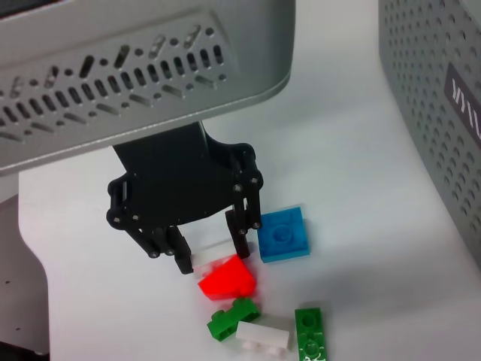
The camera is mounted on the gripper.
From this photo, how wide is the red block at (231, 281)?
1: 3.1 centimeters 2: 2.0 centimeters
Answer:
1
What's the z-distance of the red block at (231, 281) from the camera?
1: 58.1 centimeters 2: 28.8 centimeters 3: 117.1 centimeters
Answer:
2
what is distance of the white block at (267, 340) to the camera
1: 7.4 centimeters 2: 26.5 centimeters 3: 14.0 centimeters 4: 50.3 centimeters
Answer:
2
